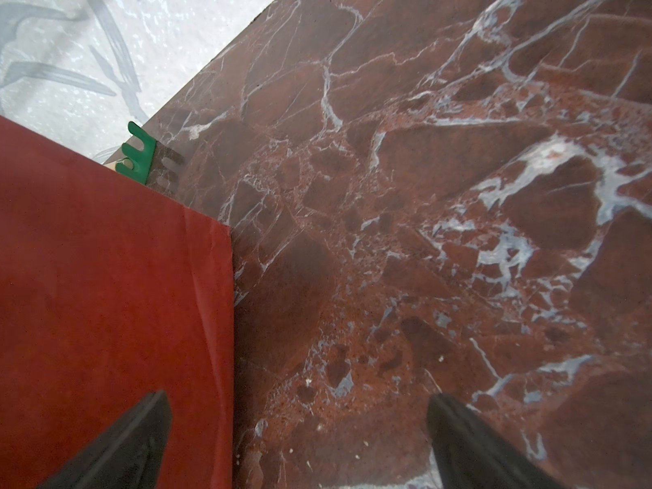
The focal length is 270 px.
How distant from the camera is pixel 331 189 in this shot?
0.223 meters

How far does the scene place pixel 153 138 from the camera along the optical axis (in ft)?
1.201

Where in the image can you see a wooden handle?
(111,166)

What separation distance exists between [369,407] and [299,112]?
0.774ft

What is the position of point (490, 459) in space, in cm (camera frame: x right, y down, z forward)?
(3.8, 4.8, 7.0)

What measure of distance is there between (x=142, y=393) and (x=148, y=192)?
11.9 cm

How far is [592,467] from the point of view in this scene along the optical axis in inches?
5.05

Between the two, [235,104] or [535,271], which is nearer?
[535,271]

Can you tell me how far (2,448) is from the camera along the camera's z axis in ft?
0.277

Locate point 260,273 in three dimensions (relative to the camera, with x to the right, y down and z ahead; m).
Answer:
(-0.057, 0.023, 0.229)

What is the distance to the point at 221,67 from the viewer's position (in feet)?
1.144

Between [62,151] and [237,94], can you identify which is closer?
[62,151]

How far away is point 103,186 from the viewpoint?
14.9cm

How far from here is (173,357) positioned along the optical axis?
0.164 meters

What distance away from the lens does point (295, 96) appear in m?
0.271

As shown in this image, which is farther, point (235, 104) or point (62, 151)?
point (235, 104)

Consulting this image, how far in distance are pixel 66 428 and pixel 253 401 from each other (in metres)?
0.115

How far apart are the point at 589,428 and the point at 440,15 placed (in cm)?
26.0
